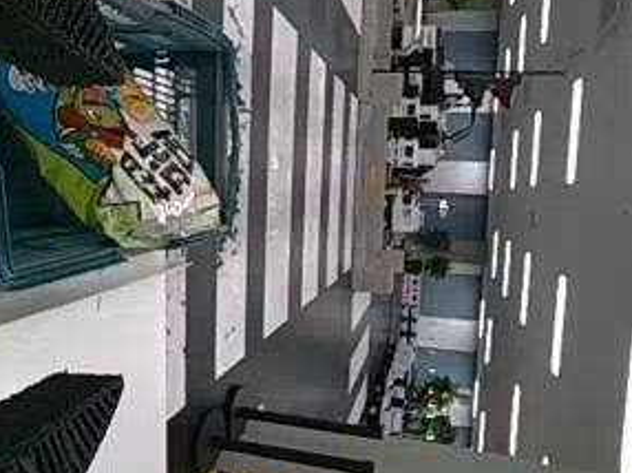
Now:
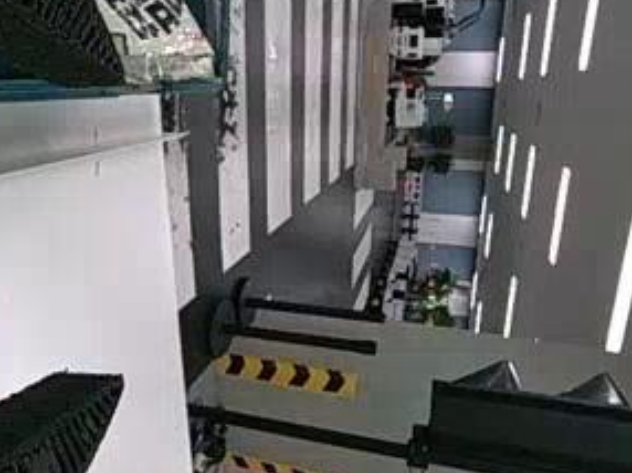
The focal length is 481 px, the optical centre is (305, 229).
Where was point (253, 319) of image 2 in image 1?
[243, 431]
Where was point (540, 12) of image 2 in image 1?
[526, 128]
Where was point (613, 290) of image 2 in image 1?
[620, 407]
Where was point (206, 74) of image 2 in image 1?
[212, 223]
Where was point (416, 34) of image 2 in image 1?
[411, 145]
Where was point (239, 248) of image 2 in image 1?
[233, 353]
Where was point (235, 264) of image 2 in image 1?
[228, 370]
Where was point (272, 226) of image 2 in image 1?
[268, 330]
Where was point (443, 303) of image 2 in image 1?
[443, 413]
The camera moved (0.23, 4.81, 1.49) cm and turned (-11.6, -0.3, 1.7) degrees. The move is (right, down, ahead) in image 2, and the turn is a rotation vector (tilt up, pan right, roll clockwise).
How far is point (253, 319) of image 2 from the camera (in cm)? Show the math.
In image 1: (243, 431)
Lens distortion: small
Without the rotation = (243, 431) rotated by (11.6, 0.3, -1.7) degrees = (253, 326)
Parallax in y = 326 - 319 = 7 px, too small to triangulate
Estimated depth ≈ 321.5 cm
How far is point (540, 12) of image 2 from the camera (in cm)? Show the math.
In image 1: (526, 128)
Lens distortion: small
Without the rotation = (526, 128) rotated by (11.6, 0.3, -1.7) degrees = (540, 13)
Parallax in y = 13 - 12 = 1 px, too small to triangulate
Estimated depth ≈ 847.9 cm
